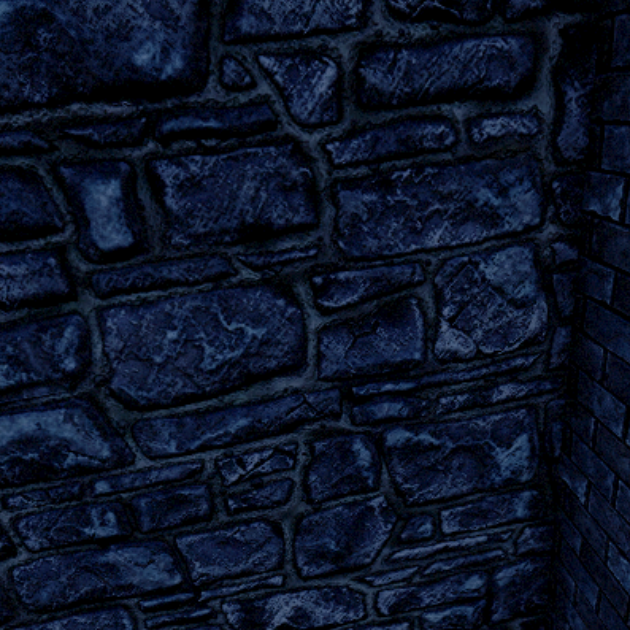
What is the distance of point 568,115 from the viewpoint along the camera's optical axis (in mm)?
2086

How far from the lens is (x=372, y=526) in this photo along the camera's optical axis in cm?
280

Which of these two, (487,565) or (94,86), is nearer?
(94,86)

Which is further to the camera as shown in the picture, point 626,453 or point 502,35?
point 626,453

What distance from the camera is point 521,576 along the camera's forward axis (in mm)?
3085

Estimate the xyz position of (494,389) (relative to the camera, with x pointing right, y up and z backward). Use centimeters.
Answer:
(92, -38, -255)

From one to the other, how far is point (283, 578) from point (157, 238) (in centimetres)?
203

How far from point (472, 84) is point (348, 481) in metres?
1.96

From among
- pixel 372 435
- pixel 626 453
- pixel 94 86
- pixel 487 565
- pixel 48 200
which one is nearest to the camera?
pixel 94 86

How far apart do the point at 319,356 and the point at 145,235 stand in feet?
3.02

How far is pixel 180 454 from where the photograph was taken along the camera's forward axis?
2.50 m

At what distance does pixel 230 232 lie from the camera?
213 centimetres

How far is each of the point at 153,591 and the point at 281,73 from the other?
8.84 feet

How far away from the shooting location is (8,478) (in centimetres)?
245

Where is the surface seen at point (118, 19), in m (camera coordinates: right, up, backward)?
(-0.68, 1.02, -1.83)

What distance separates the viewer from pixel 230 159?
2.03 meters

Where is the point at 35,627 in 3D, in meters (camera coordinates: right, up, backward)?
(-1.53, -1.73, -2.81)

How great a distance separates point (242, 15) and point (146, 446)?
74.5 inches

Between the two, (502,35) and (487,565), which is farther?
(487,565)

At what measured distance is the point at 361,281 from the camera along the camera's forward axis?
2.26 m

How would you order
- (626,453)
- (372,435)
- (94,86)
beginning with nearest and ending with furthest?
(94,86) < (626,453) < (372,435)

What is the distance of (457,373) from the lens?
98.0 inches

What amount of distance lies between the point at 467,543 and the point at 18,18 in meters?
3.24
